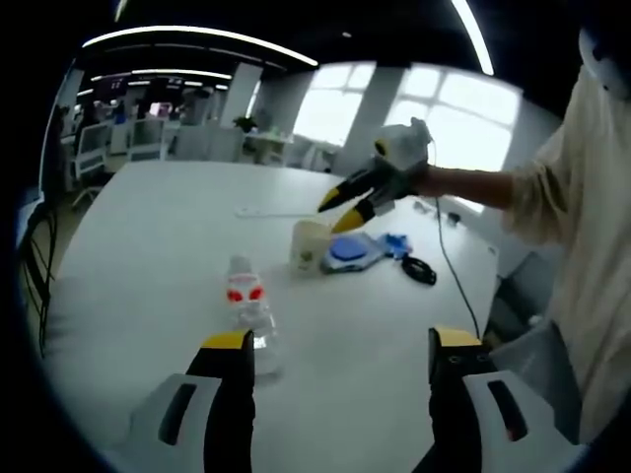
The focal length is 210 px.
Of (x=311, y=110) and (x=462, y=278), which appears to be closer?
(x=462, y=278)

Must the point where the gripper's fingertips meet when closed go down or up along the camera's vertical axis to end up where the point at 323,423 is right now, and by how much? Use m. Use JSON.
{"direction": "down", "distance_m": 0.137}

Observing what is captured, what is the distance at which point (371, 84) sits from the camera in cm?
269.0

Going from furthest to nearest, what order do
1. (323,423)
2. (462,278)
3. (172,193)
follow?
(462,278) > (172,193) > (323,423)

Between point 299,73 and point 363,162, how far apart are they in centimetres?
326.5

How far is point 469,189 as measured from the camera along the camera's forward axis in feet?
0.896

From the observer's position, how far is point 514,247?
5.602ft

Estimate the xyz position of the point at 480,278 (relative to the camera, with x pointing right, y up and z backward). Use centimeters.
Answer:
(56.9, -13.8, -67.3)

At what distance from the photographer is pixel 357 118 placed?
9.750ft

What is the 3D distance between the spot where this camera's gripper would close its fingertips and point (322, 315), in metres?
0.189

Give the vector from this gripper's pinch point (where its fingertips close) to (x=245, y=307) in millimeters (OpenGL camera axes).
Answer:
(-93, -19, -77)

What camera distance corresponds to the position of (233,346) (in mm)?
84

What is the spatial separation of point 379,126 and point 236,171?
8.713ft

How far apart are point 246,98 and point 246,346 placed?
6103 millimetres

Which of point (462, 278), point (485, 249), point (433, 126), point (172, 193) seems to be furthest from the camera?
point (433, 126)

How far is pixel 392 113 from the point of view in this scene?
2559mm

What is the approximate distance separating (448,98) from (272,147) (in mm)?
2770

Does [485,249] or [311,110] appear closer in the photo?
[485,249]

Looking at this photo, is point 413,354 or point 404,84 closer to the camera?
point 413,354

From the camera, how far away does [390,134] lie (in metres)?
0.238

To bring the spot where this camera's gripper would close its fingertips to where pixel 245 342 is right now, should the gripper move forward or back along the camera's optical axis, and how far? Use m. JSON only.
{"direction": "back", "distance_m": 0.035}

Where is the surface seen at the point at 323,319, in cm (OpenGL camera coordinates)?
(-1.7, -11.3, -29.6)

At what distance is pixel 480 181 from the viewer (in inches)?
10.23

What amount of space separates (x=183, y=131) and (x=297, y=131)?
3596 millimetres

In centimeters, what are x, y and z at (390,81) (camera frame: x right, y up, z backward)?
(85.8, 251.4, -245.2)

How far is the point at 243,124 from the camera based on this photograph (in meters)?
2.787

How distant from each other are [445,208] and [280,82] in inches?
207.18
